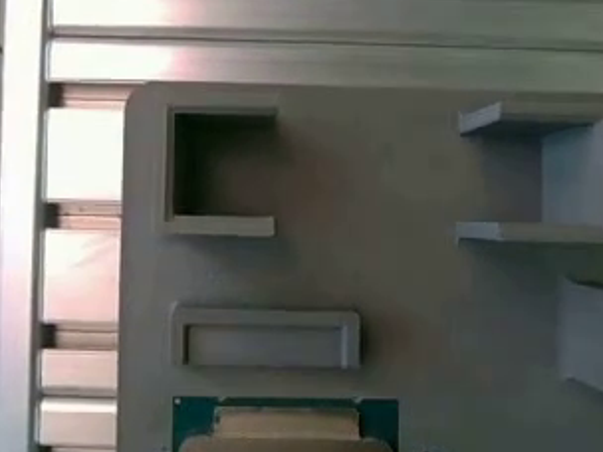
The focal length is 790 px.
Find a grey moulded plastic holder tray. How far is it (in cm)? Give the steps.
Location: (570, 179)
Edges: (536, 102), (536, 242)
Size in the image = 242 - 102 = 140 px
Real size ≈ 3.9 cm
Depth = focal length × real size / size in the image = 790 × 3.9 / 140 = 22.0 cm
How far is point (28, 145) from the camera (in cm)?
26.0
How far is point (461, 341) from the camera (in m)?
0.252
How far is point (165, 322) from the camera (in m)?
0.251
